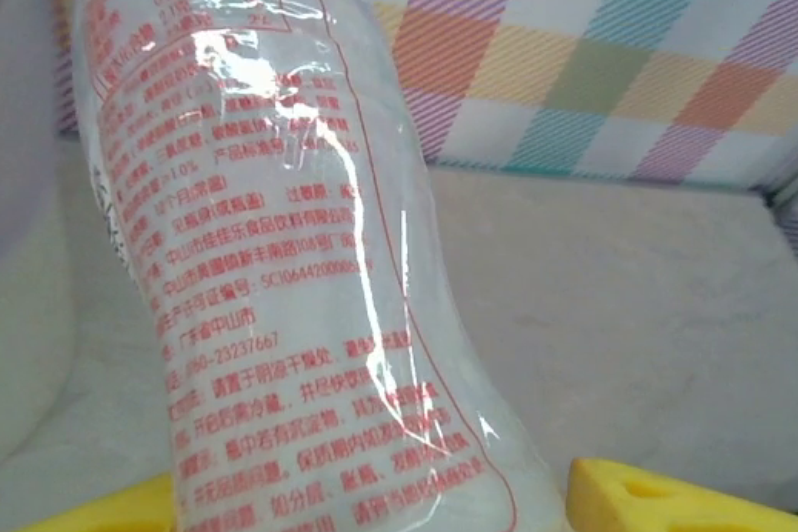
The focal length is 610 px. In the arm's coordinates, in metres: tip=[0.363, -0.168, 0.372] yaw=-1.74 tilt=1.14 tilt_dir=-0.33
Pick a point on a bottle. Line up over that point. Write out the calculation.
Bottle: at (285, 275)
Spot straight below the gripper: below the picture
Error right in the picture ≈ -0.027 m
Error up in the picture ≈ 0.013 m
Picture right, in the arm's axes = (cos(yaw), sin(yaw)) = (cos(-1.74), sin(-1.74)) = (-0.168, -0.986)
Picture up, in the arm's axes = (-sin(yaw), cos(yaw)) = (0.986, -0.168)
Move = error right × picture right + error up × picture up = -0.027 × (-0.168, -0.986) + 0.013 × (0.986, -0.168) = (0.017, 0.024) m
Goal = tip + move = (0.363, -0.168) + (0.017, 0.024) = (0.380, -0.144) m
Distance to move = √(0.017² + 0.024²) = 0.029 m
Already lined up (within 0.02 m)? 0.029 ≥ 0.02, so no
